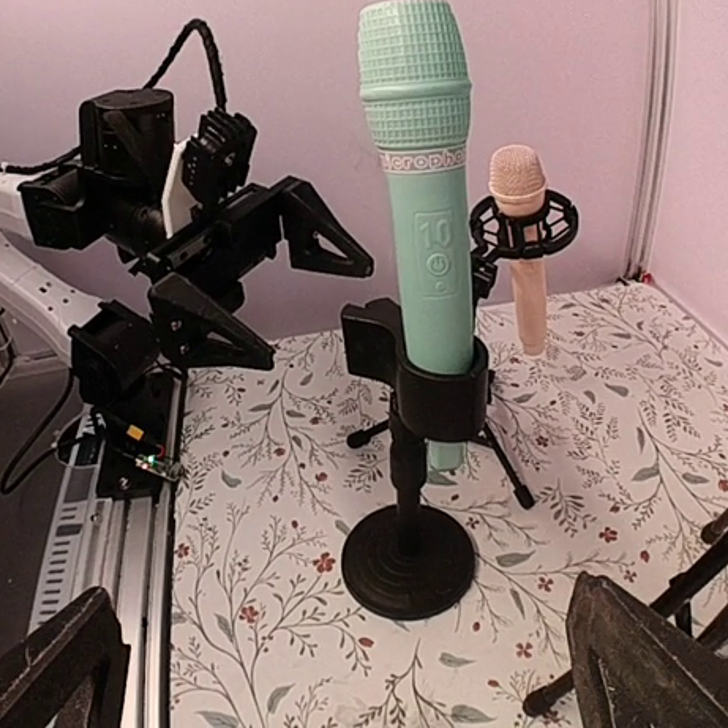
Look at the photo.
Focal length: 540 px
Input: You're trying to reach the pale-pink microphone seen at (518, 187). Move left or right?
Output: The answer is right.
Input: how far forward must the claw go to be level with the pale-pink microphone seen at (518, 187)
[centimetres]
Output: 35.5 centimetres more.
